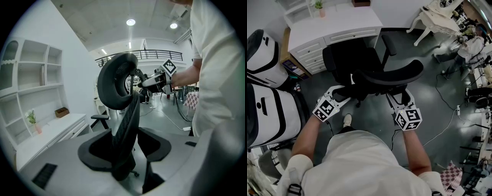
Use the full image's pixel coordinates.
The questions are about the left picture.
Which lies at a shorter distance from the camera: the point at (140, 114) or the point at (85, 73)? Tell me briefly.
The point at (85, 73) is nearer.
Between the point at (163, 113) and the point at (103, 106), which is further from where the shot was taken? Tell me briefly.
The more distant is the point at (103, 106).
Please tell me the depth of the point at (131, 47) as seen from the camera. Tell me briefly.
About 5.42 metres from the camera.
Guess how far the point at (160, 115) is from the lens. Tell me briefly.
Maybe 1.69 metres.
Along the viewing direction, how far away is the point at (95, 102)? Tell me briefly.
Somewhere near 1.91 metres.
